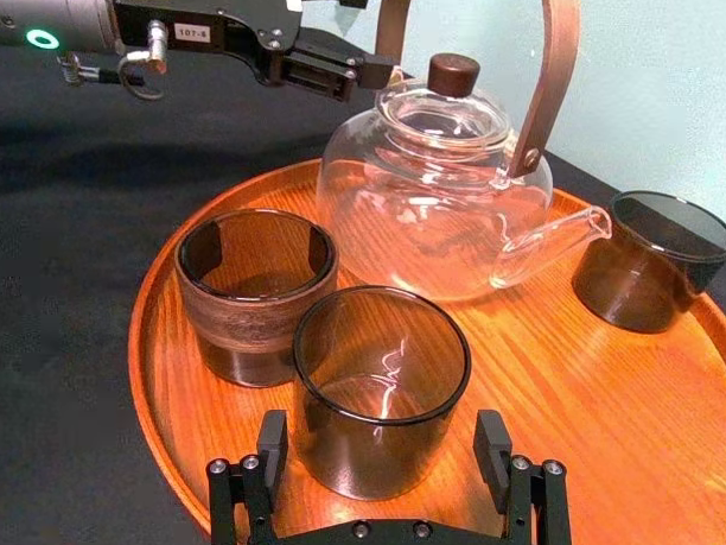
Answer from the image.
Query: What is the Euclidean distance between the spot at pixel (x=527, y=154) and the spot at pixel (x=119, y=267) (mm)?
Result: 246 mm
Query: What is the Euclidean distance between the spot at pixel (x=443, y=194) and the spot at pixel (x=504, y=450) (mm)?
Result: 131 mm
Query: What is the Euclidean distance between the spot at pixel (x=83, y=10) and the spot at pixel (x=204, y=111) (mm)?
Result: 244 mm
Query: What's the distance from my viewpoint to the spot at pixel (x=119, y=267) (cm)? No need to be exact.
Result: 29 cm
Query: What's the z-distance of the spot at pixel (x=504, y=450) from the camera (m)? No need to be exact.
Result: 0.16 m
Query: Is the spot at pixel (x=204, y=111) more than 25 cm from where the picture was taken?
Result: Yes
